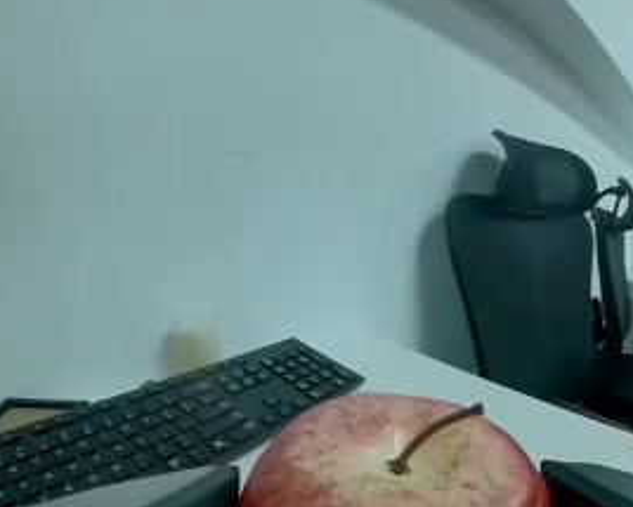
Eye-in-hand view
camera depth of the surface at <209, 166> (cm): 47
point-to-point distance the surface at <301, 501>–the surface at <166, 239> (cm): 43
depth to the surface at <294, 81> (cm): 51
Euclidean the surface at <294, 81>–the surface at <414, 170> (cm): 27
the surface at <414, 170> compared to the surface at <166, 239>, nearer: surface at <166, 239>
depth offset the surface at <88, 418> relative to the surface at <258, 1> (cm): -19
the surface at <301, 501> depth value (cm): 6
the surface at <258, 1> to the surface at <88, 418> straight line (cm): 55
